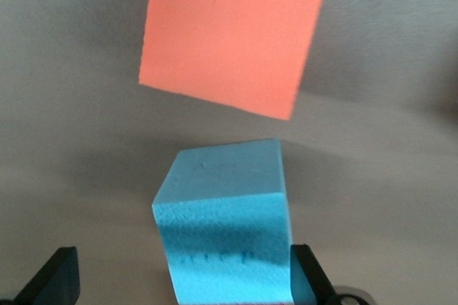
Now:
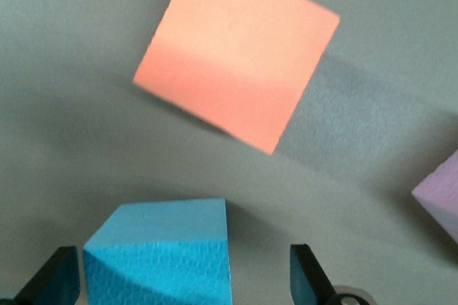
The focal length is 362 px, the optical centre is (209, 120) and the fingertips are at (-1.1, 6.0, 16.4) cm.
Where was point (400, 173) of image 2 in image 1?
[445, 81]
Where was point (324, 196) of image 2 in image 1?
[365, 123]
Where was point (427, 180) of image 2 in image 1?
out of view
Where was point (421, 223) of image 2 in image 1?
out of view
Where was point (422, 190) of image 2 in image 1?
out of view
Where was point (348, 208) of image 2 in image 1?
[394, 131]
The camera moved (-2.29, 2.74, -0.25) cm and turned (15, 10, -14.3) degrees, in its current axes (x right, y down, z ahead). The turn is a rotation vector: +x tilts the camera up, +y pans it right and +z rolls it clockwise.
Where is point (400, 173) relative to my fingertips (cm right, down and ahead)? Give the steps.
Same point in image 1: (445, 81)
Lens distortion: small
Without the rotation = (445, 81) rotated by (-15, -10, 14.3) degrees = (359, 223)
Shift in y = 223 - 173 = 50 px
Pixels from centre = 223 - 120 = 103 px
Depth = (focal length * move down - pixels from centre * move ahead) / shift = (362 * 2.74 - 103 * (-0.25)) / 50 = (991.88 - (-25.75)) / 50 = 1017.63 / 50 = 20.4 cm
Right of the camera = (x - centre x) * depth / focal length = (400 - 209) * 20.4 / 362 = 10.8 cm
Down from the camera = (y - centre y) * depth / focal length = (173 - 120) * 20.4 / 362 = 3.0 cm
From the fingertips = (right, down, depth) - fingertips = (10.8, 3.0, 20.4) - (-1.1, 6.0, 16.4) = (11.9, -3.0, 4.0) cm
Is that point where the fingertips would close? no
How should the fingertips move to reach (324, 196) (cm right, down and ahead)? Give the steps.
Same point in image 1: (365, 123)
Lens distortion: small
Without the rotation = (365, 123) rotated by (-15, -10, 14.3) degrees = (283, 248)
Shift in y = 248 - 196 = 52 px
Pixels from centre = 248 - 120 = 128 px
Depth = (focal length * move down - pixels from centre * move ahead) / shift = (362 * 2.74 - 128 * (-0.25)) / 52 = (991.88 - (-32)) / 52 = 1023.88 / 52 = 19.7 cm
Right of the camera = (x - centre x) * depth / focal length = (324 - 209) * 19.7 / 362 = 6.3 cm
Down from the camera = (y - centre y) * depth / focal length = (196 - 120) * 19.7 / 362 = 4.1 cm
From the fingertips = (right, down, depth) - fingertips = (6.3, 4.1, 19.7) - (-1.1, 6.0, 16.4) = (7.4, -1.9, 3.3) cm
Is that point where the fingertips would close? no
